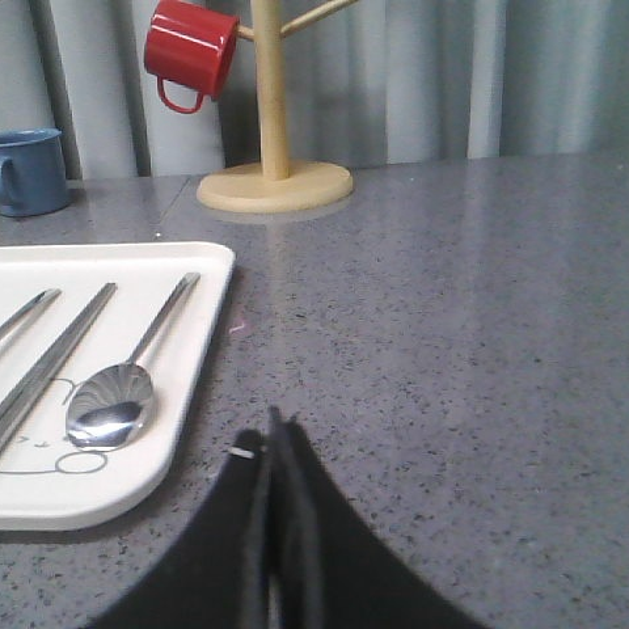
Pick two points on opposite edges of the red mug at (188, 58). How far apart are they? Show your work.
Real span: about 7.4 cm
Edges: (144, 45), (228, 70)
Span in pixels = sqrt((228 - 144)^2 + (70 - 45)^2) = 88 px
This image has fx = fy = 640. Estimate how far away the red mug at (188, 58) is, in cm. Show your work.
Depth = focal length * real span / span in pixels = 640 * 7.4 / 88 = 53.8 cm
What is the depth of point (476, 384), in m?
0.293
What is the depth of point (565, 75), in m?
0.650
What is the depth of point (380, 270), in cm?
42.3
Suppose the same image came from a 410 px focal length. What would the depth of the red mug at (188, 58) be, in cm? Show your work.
Depth = focal length * real span / span in pixels = 410 * 7.4 / 88 = 34.5 cm
